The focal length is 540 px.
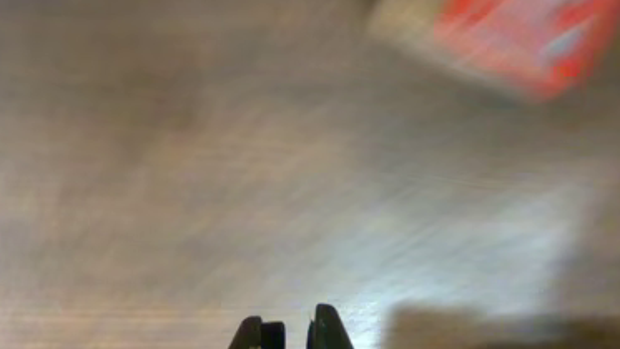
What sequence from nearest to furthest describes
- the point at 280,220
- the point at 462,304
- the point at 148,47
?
the point at 148,47 < the point at 280,220 < the point at 462,304

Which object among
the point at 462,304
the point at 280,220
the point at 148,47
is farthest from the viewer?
the point at 462,304

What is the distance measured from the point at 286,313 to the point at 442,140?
0.06 metres

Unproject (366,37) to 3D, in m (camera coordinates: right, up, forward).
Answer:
(0.012, 0.030, 0.118)

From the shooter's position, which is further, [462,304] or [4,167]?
[462,304]

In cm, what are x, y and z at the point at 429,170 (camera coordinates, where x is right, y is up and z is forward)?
(2.9, 0.1, 13.3)

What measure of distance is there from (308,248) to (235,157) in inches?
1.18

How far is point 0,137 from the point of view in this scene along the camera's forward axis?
0.350ft

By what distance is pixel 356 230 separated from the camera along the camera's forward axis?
0.13 metres

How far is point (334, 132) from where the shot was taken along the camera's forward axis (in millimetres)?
124

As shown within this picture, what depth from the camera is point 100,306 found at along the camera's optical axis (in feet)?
0.41

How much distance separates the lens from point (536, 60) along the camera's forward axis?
0.10 meters

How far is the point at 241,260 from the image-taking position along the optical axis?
0.13m

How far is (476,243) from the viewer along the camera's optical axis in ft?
0.47

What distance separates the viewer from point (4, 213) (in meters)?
0.11

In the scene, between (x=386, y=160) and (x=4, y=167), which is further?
(x=386, y=160)

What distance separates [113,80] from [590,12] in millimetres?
90

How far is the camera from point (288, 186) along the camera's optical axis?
0.413 ft

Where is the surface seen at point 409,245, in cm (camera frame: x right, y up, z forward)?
(2.5, -1.8, 13.9)

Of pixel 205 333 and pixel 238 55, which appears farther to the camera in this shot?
pixel 205 333

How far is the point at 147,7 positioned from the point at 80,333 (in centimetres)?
7.7

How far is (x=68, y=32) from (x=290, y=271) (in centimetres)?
7.4

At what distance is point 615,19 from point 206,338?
125 millimetres
